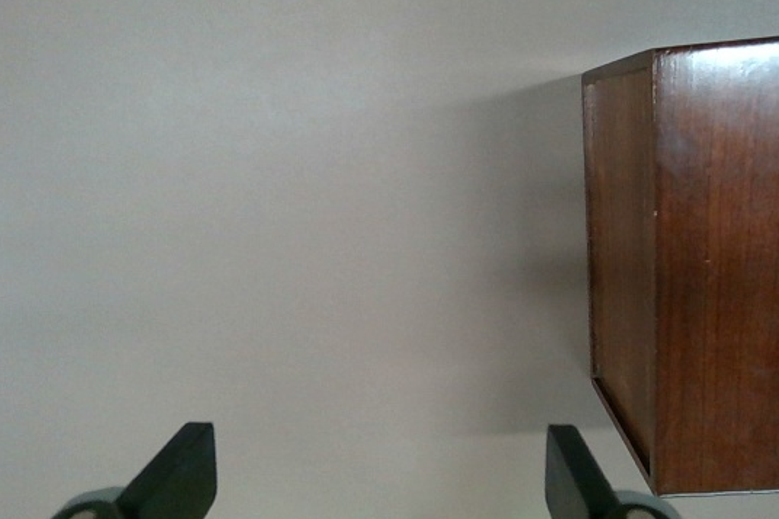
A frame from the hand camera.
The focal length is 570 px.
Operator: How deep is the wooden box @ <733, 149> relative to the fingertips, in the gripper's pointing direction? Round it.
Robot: 23 cm
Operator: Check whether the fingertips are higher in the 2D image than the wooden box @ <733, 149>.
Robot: No
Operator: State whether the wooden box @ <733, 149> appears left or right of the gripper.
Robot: Right
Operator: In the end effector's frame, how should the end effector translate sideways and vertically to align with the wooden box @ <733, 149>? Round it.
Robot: Right 23 cm, then up 11 cm
